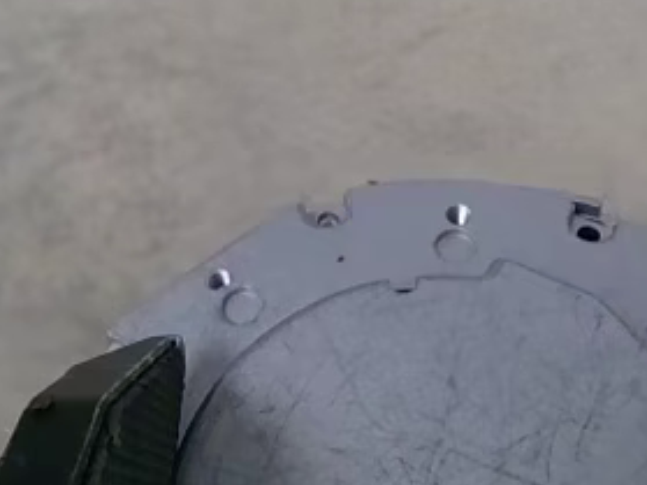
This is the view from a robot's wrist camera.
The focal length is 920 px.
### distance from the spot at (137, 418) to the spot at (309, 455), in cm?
Around 2.1 centimeters.

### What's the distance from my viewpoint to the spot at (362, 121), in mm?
I'd estimate 167 millimeters.

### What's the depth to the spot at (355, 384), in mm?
Looks like 101 millimeters.

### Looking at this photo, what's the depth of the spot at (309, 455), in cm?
The depth is 9.7 centimeters.

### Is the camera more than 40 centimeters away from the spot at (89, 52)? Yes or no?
no

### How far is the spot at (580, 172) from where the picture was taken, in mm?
153 millimeters from the camera.

